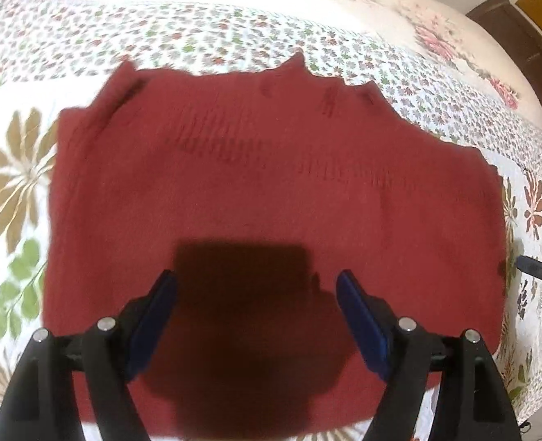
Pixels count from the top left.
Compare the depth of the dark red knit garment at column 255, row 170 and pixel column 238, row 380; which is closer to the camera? Pixel column 238, row 380.
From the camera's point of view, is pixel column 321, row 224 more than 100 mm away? Yes.
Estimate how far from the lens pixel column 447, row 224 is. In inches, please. 9.2 in.
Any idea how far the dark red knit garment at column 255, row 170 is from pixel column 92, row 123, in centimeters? 13.7 cm.
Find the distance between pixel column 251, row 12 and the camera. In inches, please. 9.7 in.
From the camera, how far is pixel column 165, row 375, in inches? 5.2 in.
